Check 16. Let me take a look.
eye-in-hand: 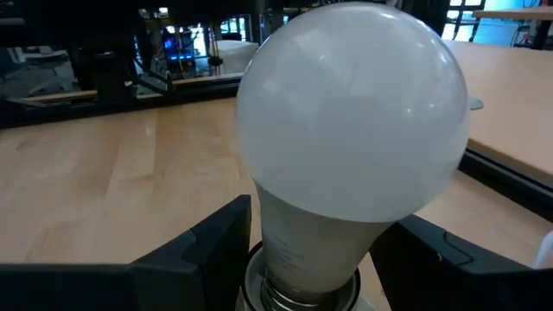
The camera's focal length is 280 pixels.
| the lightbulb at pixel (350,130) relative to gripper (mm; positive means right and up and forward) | [3, 42, -45] |
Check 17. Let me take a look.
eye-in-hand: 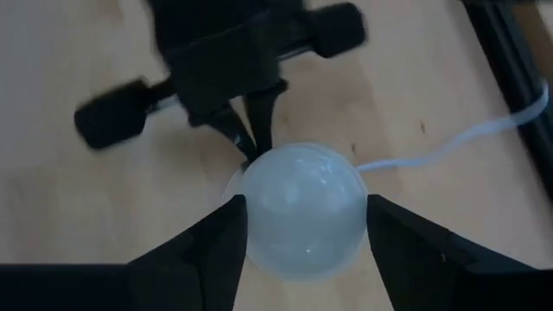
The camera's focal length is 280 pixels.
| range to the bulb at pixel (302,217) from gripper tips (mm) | 5 |
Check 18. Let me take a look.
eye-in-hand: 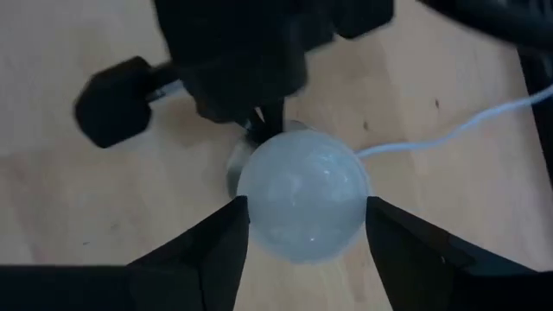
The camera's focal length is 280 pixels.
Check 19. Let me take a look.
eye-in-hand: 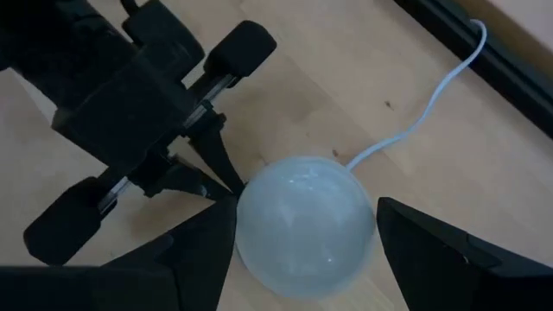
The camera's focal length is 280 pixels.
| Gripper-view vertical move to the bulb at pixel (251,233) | down |
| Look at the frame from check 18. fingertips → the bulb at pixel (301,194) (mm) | 5 |
